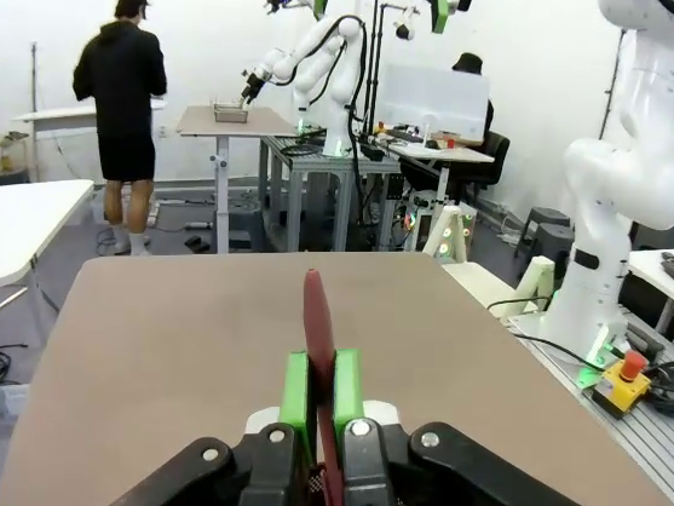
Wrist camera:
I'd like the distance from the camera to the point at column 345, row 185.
2.30 m
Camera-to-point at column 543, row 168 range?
3.34 m
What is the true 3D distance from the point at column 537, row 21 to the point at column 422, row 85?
1.71 m
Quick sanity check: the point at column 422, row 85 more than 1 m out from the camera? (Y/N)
Y
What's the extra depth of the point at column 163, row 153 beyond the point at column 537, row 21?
0.60 m
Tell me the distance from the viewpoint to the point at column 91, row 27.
2.94 m
